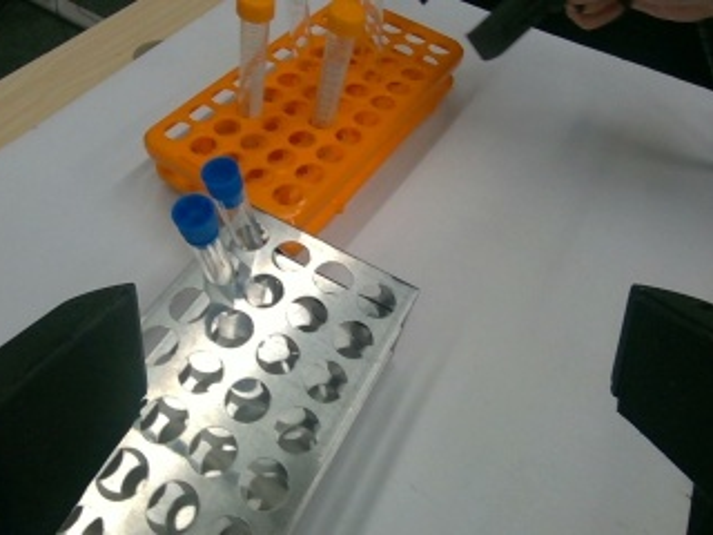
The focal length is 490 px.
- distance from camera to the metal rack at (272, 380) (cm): 20.0
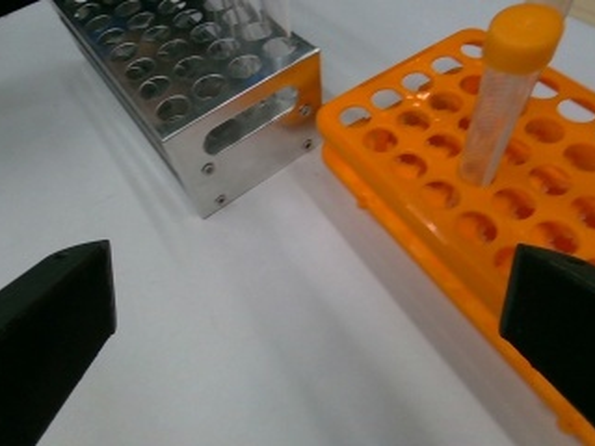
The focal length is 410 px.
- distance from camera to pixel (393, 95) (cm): 27.0
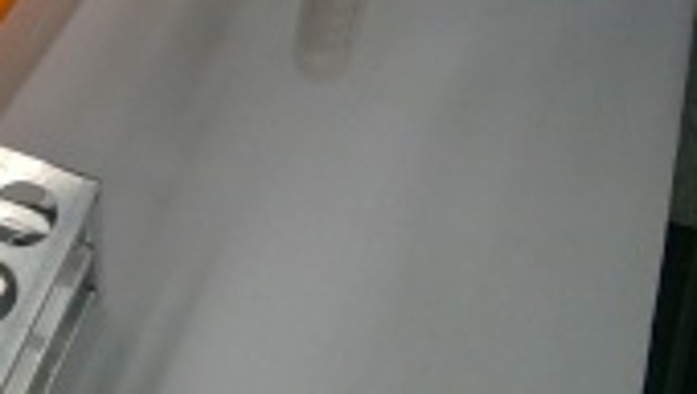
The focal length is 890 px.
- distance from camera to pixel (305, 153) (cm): 33.3
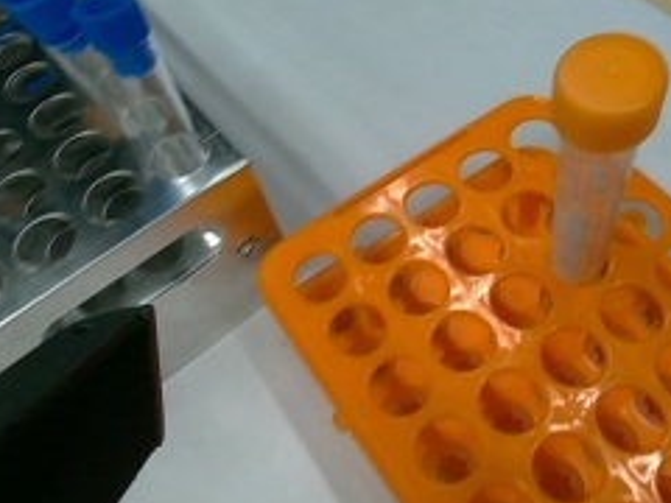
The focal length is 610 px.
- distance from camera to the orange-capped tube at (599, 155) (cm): 11.5
